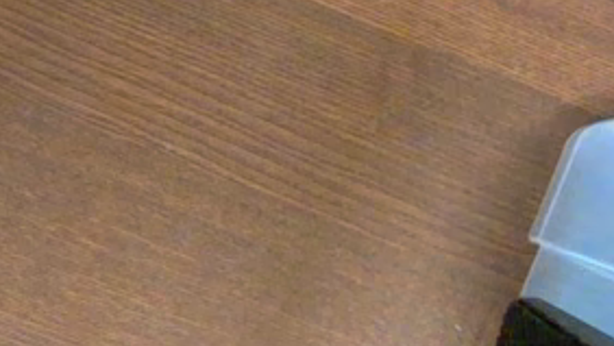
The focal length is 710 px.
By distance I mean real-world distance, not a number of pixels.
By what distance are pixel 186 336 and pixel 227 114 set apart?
0.115m

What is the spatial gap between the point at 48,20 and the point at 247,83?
109 millimetres

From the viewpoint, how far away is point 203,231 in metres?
0.367

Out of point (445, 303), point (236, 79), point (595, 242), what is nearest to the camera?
point (595, 242)

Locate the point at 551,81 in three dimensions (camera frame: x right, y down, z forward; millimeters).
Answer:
(130, -51, 412)

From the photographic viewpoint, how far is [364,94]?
38.7 cm

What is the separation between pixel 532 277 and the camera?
1.287 feet

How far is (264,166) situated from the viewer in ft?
1.228

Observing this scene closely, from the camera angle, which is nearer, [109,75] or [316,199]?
[109,75]

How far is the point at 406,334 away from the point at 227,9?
19.3 cm

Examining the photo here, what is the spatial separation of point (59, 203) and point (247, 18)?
0.137 metres

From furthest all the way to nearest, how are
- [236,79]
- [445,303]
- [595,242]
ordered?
[445,303]
[236,79]
[595,242]

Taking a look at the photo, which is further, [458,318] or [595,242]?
[458,318]

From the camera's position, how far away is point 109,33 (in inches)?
13.89

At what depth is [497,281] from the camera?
1.331ft

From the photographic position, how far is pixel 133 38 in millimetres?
356

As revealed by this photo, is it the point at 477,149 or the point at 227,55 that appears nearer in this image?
the point at 227,55

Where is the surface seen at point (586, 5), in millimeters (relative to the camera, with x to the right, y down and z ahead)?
(151, -94, 417)

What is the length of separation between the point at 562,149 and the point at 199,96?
198 millimetres

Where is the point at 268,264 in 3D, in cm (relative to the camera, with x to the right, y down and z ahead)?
(-2.2, 4.6, 37.6)

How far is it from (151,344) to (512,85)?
0.236 m

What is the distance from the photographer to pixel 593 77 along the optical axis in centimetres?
41.8

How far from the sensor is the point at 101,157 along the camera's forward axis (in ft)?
1.159
